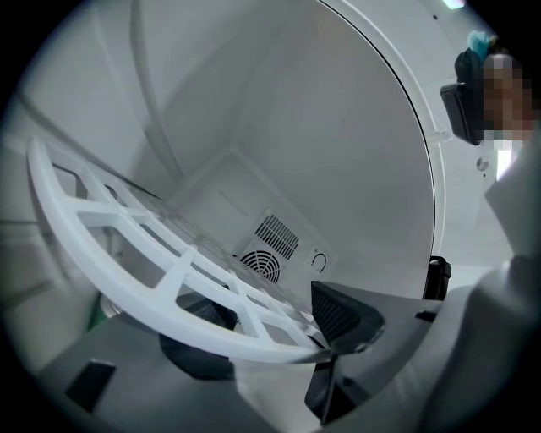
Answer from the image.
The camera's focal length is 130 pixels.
**Where along the depth axis is the round fan vent seen at (265, 266), counting from the camera? In millimeters, please. Roughly is fine. Format: JSON**
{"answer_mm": 198}

**Where along the depth axis is pixel (209, 205), counting from the camera? In millimeters, please. Roughly is fine. Format: JSON**
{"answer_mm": 177}

**Where along the depth axis is pixel (335, 159), counting from the camera? In millimeters, please. Roughly is fine. Format: JSON**
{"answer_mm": 114}

**Where along the depth axis is pixel (286, 278), counting from the camera? In millimeters, please. Roughly is fine. Format: JSON**
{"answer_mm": 232}

**Where along the depth axis is pixel (299, 298), counting from the camera? In millimeters, please. Roughly is fine. Format: JSON**
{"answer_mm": 242}

**Where along the depth axis is pixel (316, 232), counting from the camera? In millimeters, please. Roughly is fine. Format: JSON**
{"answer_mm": 258}

**Pixel (316, 232) to the round fan vent seen at (265, 266), how far? In millimeters, please. Roughly is fine. Format: JSON**
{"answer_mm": 130}

